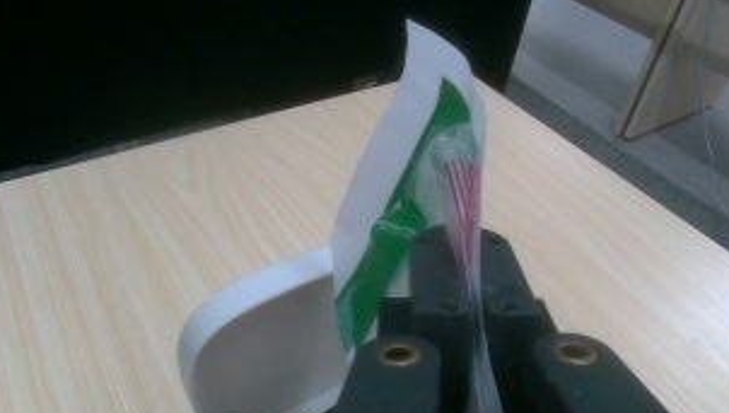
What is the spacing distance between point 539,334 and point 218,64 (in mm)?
757

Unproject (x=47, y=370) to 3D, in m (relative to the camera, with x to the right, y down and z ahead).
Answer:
(-0.187, 0.098, 0.320)

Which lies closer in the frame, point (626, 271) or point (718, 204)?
point (626, 271)

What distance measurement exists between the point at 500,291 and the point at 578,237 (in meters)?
0.382

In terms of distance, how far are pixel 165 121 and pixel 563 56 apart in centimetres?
204.4

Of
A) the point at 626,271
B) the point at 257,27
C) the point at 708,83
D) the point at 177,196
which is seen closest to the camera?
the point at 626,271

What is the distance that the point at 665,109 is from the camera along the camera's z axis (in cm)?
185.9

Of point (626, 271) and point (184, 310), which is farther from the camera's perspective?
point (626, 271)

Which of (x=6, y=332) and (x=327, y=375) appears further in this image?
(x=6, y=332)

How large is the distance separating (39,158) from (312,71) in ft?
1.338

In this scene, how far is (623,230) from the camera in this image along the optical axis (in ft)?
1.451

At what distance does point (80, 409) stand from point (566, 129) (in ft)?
6.148

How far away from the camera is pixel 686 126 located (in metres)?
1.967

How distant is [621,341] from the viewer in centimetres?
35.4

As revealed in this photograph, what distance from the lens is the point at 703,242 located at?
437 millimetres

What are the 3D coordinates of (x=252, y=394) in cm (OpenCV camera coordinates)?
(-3.6, 6.1, 16.9)

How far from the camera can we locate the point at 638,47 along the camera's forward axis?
2.441m

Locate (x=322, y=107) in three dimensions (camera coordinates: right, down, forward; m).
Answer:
(-0.042, -0.102, 0.556)

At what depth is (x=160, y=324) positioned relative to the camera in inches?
13.64

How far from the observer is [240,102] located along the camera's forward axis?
817mm

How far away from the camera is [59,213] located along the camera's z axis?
1.369 feet

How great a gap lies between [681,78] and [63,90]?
1.867 m

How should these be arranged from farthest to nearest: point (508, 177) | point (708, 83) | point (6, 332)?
point (708, 83) > point (508, 177) > point (6, 332)
